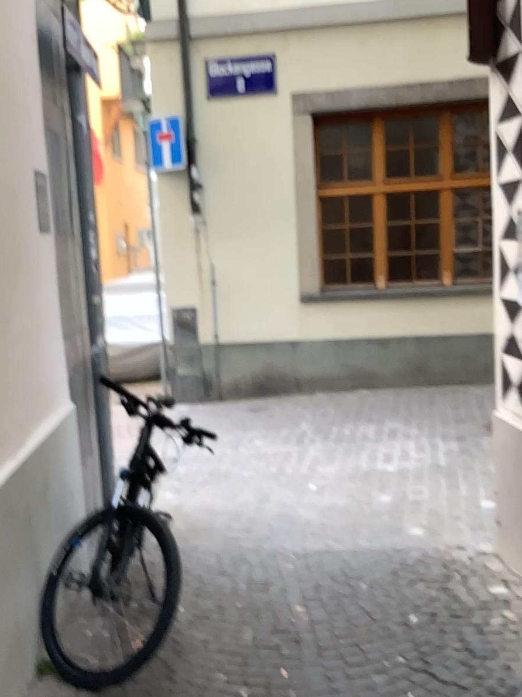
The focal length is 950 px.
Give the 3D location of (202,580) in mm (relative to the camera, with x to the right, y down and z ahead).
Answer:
(-281, 1121, 4531)

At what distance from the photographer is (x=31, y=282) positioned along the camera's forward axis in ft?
13.4

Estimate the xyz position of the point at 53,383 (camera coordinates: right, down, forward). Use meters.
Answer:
(-0.98, 0.16, 4.46)

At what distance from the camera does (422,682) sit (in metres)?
3.37

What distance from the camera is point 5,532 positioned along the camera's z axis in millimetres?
3149

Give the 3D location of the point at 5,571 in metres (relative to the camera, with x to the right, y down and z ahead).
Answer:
(-0.85, 0.74, 3.11)

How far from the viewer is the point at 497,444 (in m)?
4.46

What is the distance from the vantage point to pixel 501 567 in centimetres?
449

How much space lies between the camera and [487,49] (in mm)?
4432

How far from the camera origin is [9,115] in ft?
12.3

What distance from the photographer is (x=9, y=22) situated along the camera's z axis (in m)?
3.90

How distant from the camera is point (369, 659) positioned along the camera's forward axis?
3593 mm
